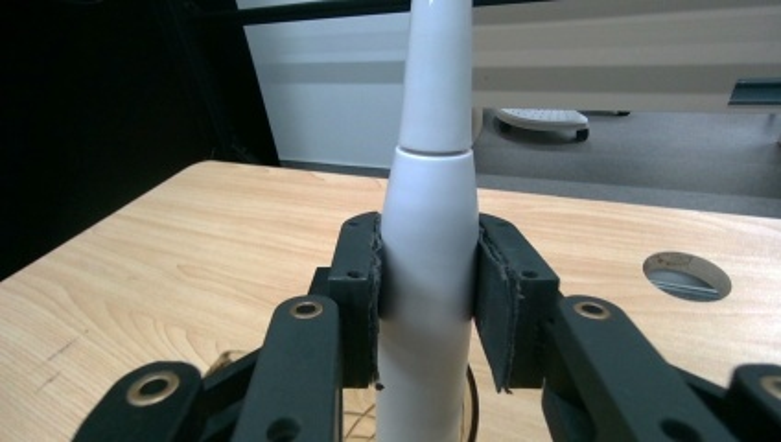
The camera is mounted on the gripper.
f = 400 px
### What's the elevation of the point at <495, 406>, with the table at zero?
Approx. 0.0 centimeters.

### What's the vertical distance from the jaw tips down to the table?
Approx. 13.9 centimeters.

